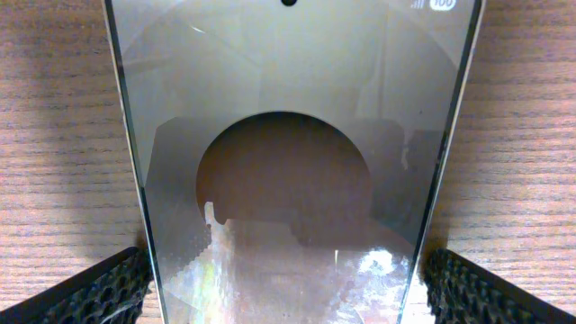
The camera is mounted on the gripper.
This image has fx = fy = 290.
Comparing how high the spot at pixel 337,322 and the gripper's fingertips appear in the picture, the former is lower.
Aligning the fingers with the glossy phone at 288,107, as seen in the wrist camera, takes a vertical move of 5.4 centimetres up.
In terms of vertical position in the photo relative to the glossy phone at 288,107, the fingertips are further down.
